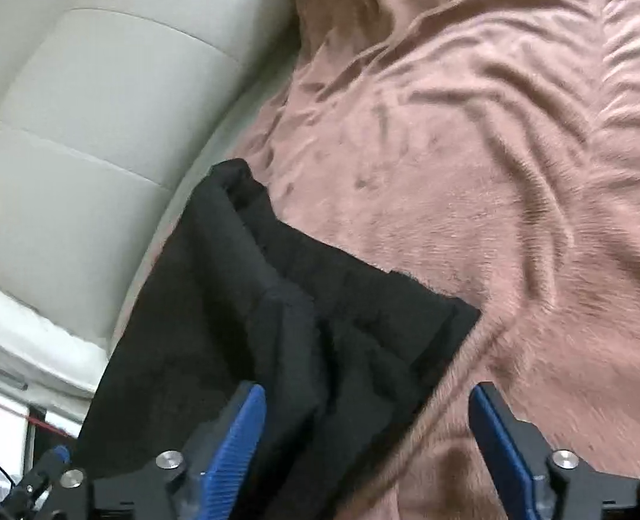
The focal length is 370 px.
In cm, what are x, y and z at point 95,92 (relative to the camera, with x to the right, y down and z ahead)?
(-32.8, -24.4, 43.3)

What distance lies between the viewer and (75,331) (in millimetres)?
415

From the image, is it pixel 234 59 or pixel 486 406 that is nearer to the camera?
pixel 486 406

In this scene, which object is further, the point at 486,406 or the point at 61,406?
the point at 61,406

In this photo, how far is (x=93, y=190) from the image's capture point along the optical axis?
42.9 cm

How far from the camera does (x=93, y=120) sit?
1.414ft

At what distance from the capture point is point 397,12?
0.923 feet

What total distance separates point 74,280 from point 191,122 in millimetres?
263

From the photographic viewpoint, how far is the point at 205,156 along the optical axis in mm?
499

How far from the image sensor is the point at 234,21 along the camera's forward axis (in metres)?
0.503

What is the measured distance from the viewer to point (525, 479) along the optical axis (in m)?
0.059

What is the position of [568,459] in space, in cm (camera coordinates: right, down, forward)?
(5.4, 4.3, 6.1)

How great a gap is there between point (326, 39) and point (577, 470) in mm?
406

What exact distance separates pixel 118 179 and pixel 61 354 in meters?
0.241

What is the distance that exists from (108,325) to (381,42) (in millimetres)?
457

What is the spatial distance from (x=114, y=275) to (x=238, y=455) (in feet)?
1.434

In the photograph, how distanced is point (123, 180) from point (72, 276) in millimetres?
140

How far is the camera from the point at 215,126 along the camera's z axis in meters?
0.508

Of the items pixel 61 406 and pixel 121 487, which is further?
pixel 61 406

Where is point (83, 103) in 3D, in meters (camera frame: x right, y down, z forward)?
(-0.343, -0.227, 0.427)

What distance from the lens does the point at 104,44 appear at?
0.442 meters
